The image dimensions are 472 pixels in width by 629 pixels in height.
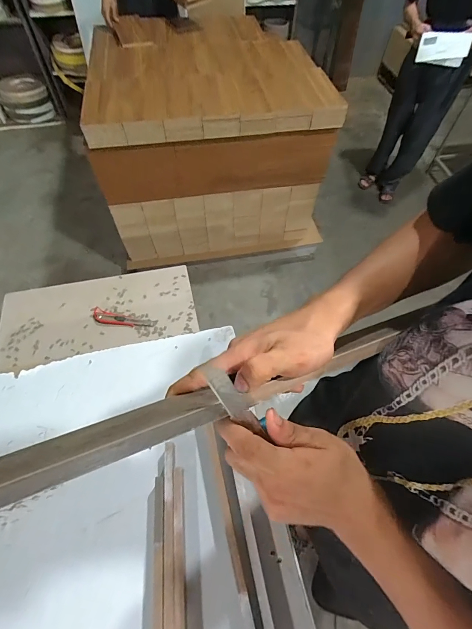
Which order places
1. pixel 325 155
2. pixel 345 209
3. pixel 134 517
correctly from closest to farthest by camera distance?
pixel 134 517 → pixel 325 155 → pixel 345 209

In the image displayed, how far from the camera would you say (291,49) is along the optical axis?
144.4 centimetres

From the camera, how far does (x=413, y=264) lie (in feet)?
1.168

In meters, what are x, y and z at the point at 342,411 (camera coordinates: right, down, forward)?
(0.240, 0.219, 0.719)

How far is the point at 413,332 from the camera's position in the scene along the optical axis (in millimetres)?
296

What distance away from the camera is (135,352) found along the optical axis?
31.16 inches

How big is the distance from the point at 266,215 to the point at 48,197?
1384 mm

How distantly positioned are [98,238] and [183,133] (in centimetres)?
118.7

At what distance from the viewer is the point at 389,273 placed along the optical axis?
0.348m

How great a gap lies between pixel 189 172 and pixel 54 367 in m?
0.991

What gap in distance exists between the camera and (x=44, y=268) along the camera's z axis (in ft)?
5.926

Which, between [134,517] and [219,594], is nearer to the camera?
[219,594]

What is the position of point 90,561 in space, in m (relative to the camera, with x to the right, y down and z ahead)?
(-0.258, 0.439, 0.566)

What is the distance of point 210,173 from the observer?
1407 mm

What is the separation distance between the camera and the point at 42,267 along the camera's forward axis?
1.805m

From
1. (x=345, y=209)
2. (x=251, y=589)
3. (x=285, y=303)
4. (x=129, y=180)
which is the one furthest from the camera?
(x=345, y=209)

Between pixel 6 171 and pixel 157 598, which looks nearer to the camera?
pixel 157 598

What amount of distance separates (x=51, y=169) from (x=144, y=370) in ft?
6.276

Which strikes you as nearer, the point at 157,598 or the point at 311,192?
the point at 157,598

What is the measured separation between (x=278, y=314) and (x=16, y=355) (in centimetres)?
126.8

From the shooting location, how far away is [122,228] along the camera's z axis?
5.190ft

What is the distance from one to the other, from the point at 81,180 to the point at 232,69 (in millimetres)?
1336

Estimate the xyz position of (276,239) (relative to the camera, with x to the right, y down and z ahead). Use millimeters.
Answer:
(241, -440, 1882)
